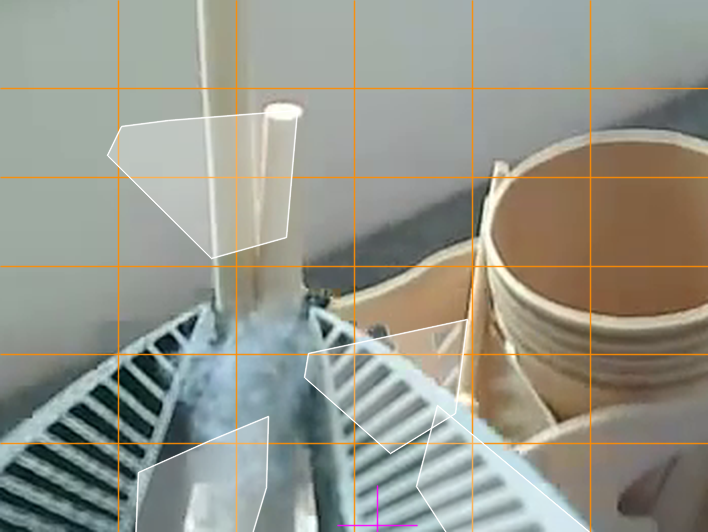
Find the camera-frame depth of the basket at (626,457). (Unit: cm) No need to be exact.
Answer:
Approximately 26 cm.
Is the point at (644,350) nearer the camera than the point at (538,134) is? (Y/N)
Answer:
Y.
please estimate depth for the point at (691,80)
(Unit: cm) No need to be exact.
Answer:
Approximately 63 cm.
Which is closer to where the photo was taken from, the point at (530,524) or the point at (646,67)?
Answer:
The point at (530,524).
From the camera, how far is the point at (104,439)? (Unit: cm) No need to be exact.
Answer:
Approximately 11 cm.
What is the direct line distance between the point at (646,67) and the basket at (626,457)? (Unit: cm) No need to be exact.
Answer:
Approximately 41 cm.
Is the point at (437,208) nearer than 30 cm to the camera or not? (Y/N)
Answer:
N.
